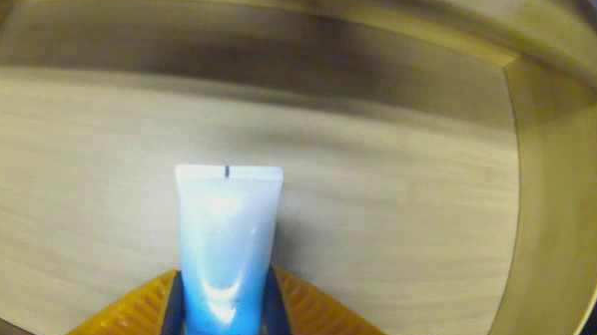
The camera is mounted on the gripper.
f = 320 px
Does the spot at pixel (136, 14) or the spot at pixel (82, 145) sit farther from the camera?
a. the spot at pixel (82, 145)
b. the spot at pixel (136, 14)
b
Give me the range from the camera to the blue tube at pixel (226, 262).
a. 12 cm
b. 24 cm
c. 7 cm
a
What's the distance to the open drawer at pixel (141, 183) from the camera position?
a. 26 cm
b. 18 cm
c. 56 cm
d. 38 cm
b
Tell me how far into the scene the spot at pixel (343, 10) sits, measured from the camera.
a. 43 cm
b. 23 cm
b
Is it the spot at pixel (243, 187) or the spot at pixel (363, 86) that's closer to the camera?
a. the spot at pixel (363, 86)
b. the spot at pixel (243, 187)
b
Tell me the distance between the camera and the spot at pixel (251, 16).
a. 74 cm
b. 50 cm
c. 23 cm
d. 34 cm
c
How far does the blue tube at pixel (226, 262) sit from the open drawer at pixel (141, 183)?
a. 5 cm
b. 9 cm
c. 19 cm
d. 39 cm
b
